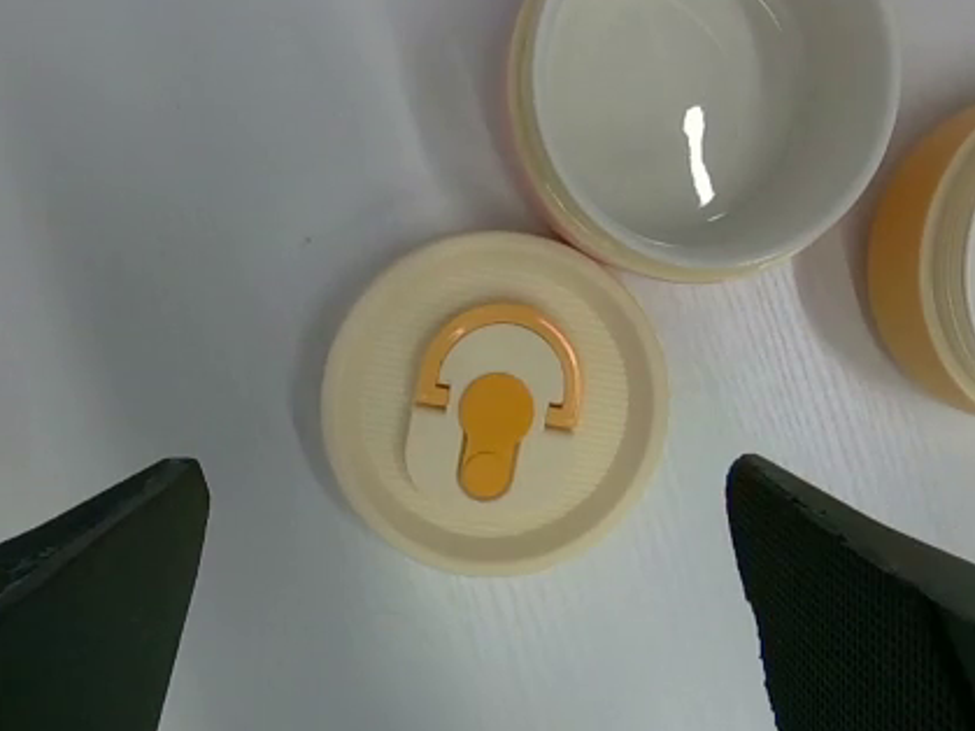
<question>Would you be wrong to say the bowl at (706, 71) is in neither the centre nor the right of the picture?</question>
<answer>yes</answer>
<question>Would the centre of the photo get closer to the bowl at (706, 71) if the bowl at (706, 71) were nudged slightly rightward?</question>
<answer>no</answer>
